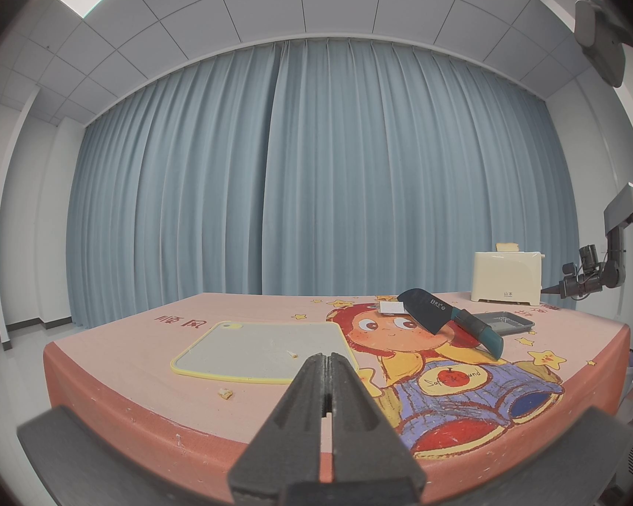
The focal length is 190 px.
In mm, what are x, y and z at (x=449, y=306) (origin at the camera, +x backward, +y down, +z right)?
(-307, 100, 249)

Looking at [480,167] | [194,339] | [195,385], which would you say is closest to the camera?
[195,385]

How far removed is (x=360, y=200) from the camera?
3.744ft

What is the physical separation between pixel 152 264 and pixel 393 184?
185.1cm

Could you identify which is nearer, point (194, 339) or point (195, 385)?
point (195, 385)

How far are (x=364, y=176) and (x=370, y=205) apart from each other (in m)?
0.193

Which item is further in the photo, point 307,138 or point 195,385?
point 307,138

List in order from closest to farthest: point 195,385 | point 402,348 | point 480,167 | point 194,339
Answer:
1. point 195,385
2. point 402,348
3. point 194,339
4. point 480,167

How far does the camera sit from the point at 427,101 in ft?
3.715

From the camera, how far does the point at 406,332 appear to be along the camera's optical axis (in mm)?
330

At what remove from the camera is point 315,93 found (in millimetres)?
1189

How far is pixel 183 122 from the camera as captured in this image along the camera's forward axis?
125.0cm

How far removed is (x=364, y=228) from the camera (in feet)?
3.696

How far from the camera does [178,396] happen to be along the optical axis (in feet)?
0.488

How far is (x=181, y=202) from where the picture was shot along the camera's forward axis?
1199 mm

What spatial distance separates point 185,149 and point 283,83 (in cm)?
91.2

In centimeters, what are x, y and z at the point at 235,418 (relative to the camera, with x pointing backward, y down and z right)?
(-13.5, 15.5, -7.7)

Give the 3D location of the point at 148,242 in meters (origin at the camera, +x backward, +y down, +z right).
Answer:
(-1.239, -0.096, -1.345)

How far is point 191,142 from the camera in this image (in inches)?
47.60

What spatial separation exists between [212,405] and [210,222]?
4.155 feet

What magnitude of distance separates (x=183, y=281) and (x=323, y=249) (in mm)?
1017

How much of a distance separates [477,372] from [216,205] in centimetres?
143.1

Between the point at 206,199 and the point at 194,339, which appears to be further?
the point at 206,199
